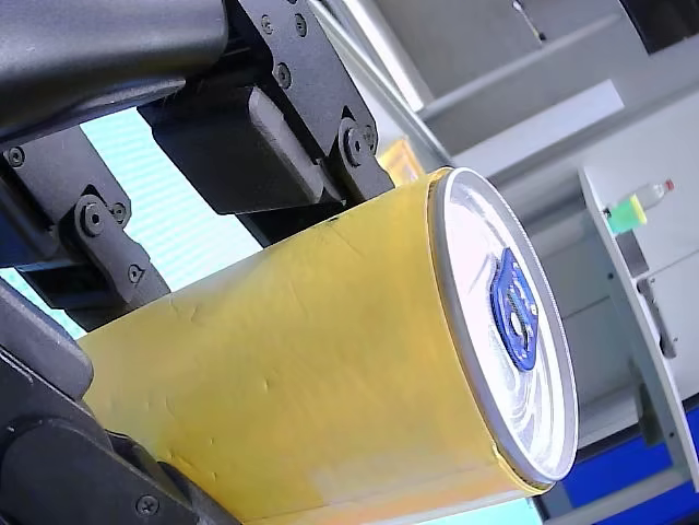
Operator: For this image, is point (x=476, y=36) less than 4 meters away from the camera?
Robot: Yes
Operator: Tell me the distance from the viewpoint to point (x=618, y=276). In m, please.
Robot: About 1.426 meters
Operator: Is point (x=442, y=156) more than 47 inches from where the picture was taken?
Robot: Yes
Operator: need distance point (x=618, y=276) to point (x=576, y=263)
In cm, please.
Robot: About 71.4 centimeters
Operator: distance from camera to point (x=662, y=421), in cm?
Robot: About 148.8 centimeters
